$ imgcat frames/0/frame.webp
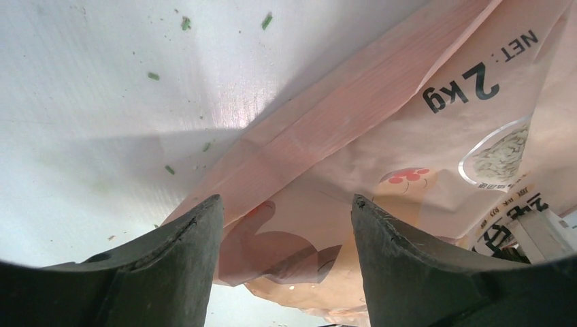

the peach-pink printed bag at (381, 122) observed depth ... 5.8 inches
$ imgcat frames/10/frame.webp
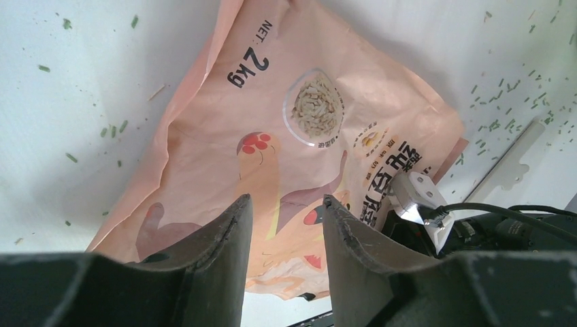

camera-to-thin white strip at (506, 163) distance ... 16.0 inches
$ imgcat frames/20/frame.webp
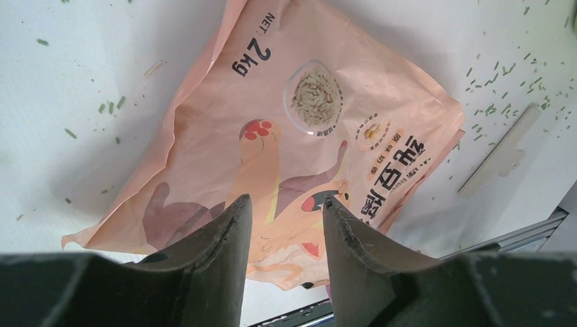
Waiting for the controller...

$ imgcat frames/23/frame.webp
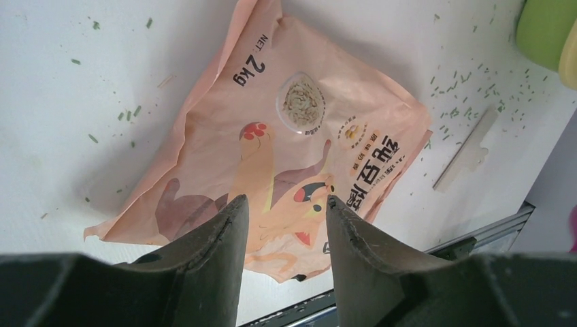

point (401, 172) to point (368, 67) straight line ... 7.1 inches
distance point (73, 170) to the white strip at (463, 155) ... 20.0 inches
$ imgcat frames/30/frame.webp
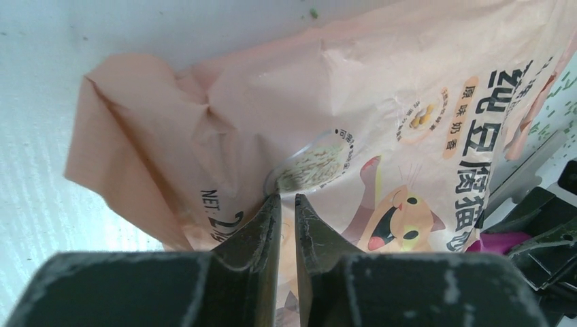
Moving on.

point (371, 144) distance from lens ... 6.1 inches
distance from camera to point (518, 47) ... 6.4 inches
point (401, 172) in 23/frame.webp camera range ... 15.9 inches
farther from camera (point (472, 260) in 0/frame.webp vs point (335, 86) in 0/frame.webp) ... point (335, 86) in 0/frame.webp
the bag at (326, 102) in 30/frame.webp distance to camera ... 4.8 inches
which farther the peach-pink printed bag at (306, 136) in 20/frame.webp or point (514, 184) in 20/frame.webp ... point (514, 184) in 20/frame.webp
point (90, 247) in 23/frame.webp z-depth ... 11.1 inches
